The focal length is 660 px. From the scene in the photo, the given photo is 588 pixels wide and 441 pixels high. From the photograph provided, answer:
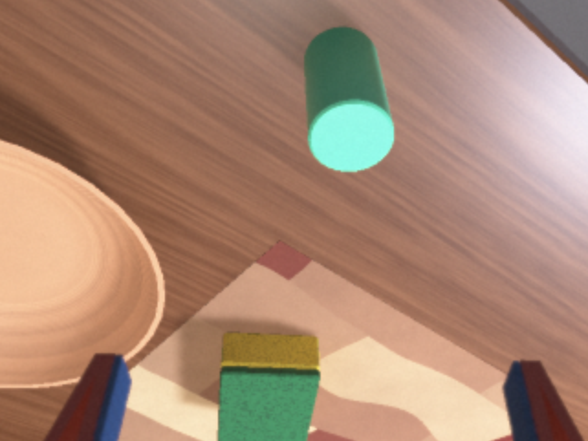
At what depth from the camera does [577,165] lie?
1.014ft

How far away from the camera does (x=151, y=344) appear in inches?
15.57

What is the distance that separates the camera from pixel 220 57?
0.270 metres

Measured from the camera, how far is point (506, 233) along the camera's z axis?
338 millimetres

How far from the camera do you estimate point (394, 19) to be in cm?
25.9

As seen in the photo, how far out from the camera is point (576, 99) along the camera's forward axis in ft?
0.934
